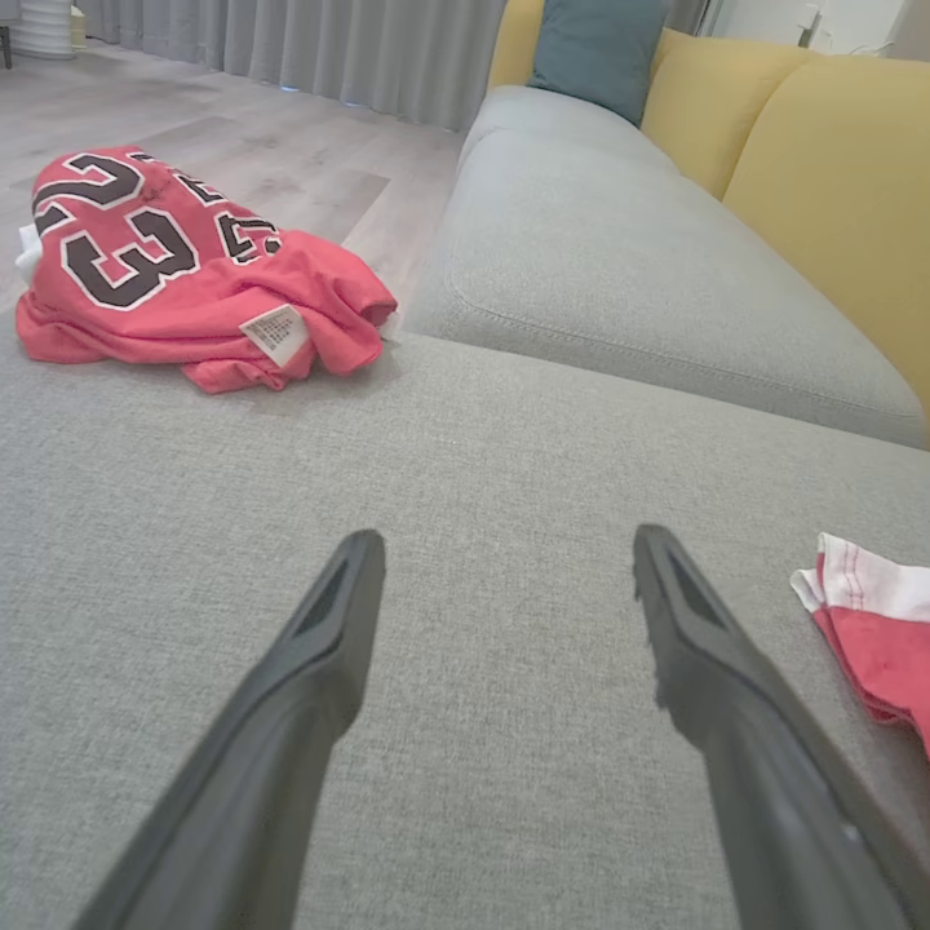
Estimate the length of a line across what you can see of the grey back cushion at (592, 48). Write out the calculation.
Physical span ≈ 44.0 cm
Endpoints: (540, 36), (651, 63)
Span in the image = sqrt((651 - 540)^2 + (63 - 36)^2) = 114 px
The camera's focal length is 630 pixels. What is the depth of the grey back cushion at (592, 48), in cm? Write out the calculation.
Depth = focal length * physical span / span in the image = 630 * 44.0 / 114 = 243.2 cm
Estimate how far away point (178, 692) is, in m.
0.184
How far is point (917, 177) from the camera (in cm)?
83.3
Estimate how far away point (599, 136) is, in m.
1.563
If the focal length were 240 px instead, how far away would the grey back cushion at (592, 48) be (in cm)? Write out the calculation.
Depth = focal length * physical span / span in the image = 240 * 44.0 / 114 = 92.6 cm
